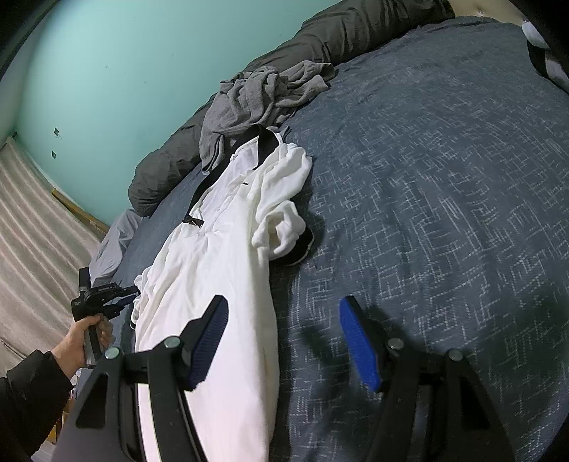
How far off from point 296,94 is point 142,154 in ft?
3.73

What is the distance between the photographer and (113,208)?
1.44 metres

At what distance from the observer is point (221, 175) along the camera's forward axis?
440 mm

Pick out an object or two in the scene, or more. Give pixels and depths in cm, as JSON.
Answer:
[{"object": "grey garment", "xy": [256, 96], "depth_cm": 45.1}, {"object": "blue bedspread", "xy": [445, 195], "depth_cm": 12.9}]

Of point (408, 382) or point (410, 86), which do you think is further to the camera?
point (410, 86)

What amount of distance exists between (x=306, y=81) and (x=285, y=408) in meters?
0.72

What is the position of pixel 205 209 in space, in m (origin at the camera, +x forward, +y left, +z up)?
(0.409, 0.158, 0.066)

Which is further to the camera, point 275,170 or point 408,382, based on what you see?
point 275,170

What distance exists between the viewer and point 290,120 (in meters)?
0.46

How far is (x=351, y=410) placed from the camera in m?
0.10

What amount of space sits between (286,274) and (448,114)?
248 millimetres

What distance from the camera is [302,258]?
19.8 cm

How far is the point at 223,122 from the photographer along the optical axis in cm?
49.4

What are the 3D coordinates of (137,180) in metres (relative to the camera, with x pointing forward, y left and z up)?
(0.929, 0.776, 0.329)

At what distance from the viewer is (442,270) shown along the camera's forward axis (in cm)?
10.9

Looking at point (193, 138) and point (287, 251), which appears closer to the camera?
point (287, 251)

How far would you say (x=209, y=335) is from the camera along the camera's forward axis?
0.296ft

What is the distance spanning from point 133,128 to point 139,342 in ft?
4.27
